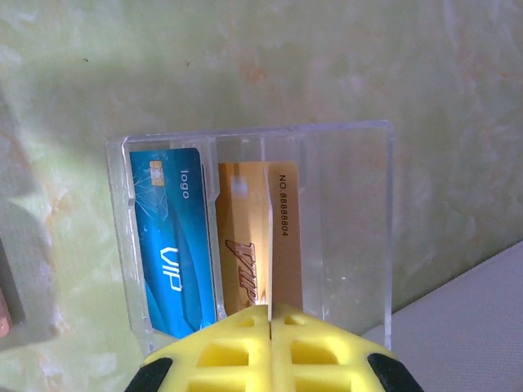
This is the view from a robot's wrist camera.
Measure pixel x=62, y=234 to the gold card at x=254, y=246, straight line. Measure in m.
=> Approximately 0.105 m
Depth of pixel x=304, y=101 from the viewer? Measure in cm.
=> Approximately 17.5 cm
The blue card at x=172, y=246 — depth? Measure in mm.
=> Approximately 141 mm
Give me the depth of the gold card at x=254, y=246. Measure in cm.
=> Approximately 12.6 cm
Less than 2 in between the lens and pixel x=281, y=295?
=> No
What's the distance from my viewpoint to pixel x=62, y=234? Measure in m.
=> Approximately 0.161 m
